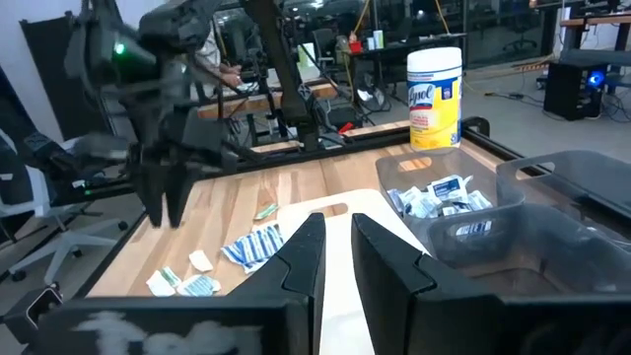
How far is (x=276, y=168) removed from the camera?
2.556ft

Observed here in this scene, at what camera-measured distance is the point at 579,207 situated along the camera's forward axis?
0.451 metres

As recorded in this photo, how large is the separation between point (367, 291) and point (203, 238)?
1.644ft

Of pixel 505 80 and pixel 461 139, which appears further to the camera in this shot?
pixel 505 80

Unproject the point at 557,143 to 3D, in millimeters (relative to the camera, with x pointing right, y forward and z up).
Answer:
(2035, 2658, 273)

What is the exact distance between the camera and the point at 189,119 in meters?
0.361

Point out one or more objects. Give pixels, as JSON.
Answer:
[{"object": "clear bins", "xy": [449, 213]}]

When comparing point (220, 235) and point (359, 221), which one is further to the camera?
point (220, 235)

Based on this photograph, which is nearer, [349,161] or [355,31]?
[349,161]

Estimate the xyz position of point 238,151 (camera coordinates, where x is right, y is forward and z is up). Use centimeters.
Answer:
(-18.8, 79.4, 6.1)

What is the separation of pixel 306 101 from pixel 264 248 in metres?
0.370

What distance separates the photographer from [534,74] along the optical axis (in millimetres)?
4579

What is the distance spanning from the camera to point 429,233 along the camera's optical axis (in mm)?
344

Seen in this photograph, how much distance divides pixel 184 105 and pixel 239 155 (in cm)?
42.0

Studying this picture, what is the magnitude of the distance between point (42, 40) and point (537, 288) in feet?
15.636

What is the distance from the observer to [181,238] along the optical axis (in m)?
0.552

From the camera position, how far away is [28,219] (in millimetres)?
2629

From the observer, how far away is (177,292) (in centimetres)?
42.5
